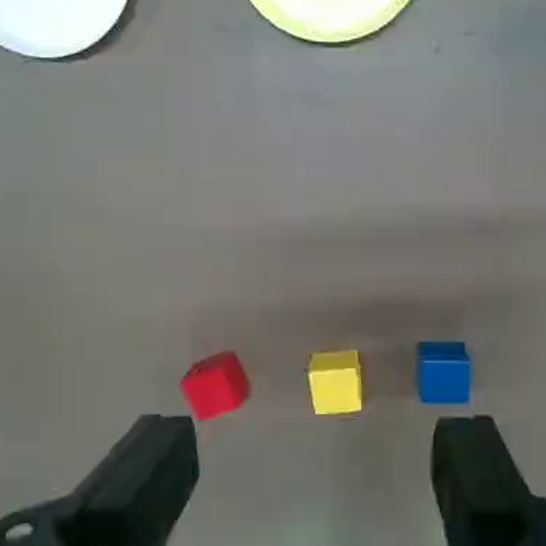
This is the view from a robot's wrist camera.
If a vertical line is drawn on the image halfway between the blue cube at column 443, row 361 and the red cube at column 214, row 384, is the red cube at column 214, row 384 to its right or left? Answer: left
Counting sideways only, which of the red cube at column 214, row 384 or the yellow cube at column 336, row 373 sits farther from the left side of the frame? Answer: the yellow cube
If the picture were gradually cropped from its left side, which of the yellow cube at column 336, row 373 or the blue cube at column 443, row 361 would survive longer? Answer: the blue cube
